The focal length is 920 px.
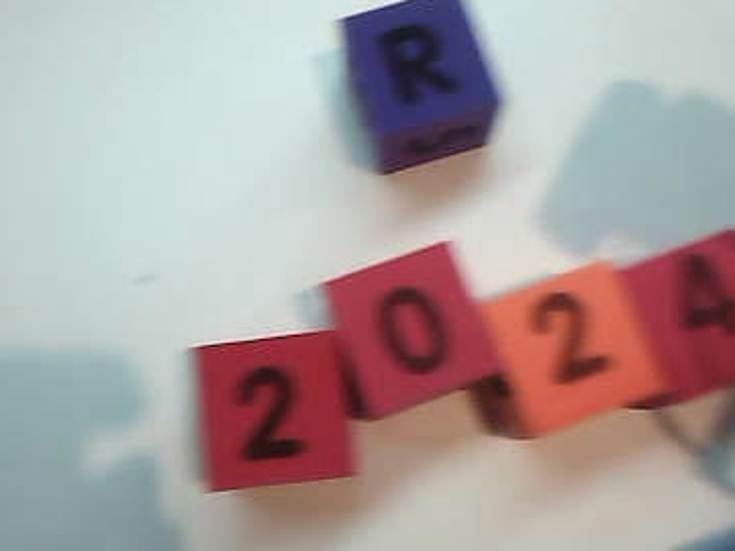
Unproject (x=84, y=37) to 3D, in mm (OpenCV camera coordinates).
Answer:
(-123, -104, 406)

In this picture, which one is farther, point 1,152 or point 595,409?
point 1,152

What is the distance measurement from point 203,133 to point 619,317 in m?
0.190

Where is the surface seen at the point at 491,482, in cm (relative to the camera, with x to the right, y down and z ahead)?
(4.9, 8.1, 36.6)

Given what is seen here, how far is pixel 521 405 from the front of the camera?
322 millimetres

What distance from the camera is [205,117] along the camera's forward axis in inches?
15.68

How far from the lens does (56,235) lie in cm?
38.8

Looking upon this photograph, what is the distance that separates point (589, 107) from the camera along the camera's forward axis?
1.306ft

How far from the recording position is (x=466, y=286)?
0.331 meters

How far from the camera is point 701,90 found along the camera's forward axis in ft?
1.309

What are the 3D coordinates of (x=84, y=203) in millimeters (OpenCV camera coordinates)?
(-118, -30, 391)

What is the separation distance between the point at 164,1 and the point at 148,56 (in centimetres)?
2.7

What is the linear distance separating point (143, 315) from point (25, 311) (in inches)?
1.87

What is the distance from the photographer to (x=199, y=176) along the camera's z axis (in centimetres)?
39.3

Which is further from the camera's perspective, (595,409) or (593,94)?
(593,94)

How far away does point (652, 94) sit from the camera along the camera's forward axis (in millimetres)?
399

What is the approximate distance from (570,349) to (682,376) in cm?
4.0

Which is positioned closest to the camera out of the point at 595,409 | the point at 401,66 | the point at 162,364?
the point at 595,409

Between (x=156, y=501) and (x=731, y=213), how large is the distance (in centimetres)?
26.3

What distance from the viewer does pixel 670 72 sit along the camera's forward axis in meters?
0.401

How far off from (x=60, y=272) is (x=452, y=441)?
174mm

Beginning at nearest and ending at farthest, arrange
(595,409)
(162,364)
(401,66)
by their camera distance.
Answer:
(595,409)
(401,66)
(162,364)
